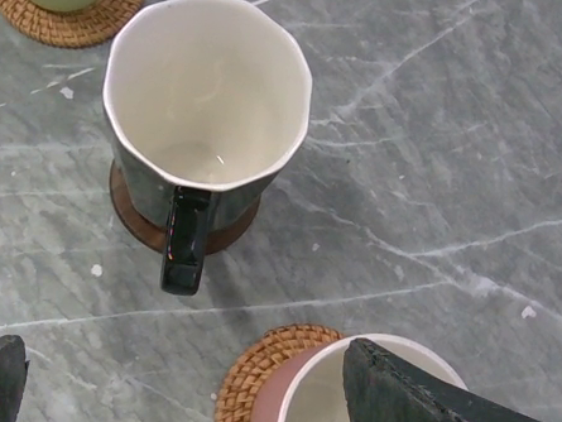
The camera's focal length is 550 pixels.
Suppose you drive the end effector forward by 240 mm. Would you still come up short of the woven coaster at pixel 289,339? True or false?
False.
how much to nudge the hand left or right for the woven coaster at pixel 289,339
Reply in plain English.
It comes to 55 mm right.
